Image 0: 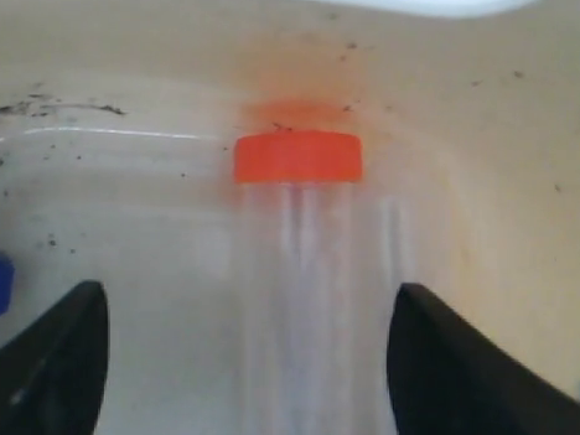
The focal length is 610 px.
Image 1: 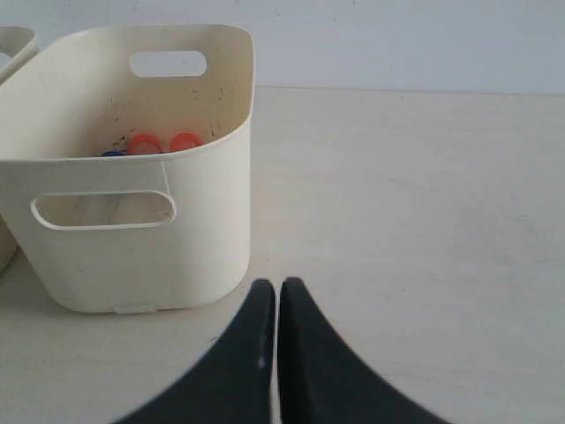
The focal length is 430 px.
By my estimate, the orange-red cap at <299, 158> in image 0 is 144 millimetres from the camera.
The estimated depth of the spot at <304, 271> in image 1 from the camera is 356 millimetres.
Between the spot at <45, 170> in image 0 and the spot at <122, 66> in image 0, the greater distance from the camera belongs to the spot at <45, 170> in image 0.
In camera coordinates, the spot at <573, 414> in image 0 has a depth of 79 millimetres.
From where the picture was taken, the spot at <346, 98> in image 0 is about 138 millimetres away.
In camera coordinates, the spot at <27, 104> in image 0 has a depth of 146 millimetres.
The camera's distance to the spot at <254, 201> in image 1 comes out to 428 millimetres.
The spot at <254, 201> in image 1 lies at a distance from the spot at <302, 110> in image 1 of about 209 millimetres.
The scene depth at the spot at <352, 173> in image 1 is 468 millimetres.
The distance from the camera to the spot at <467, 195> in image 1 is 434 millimetres.
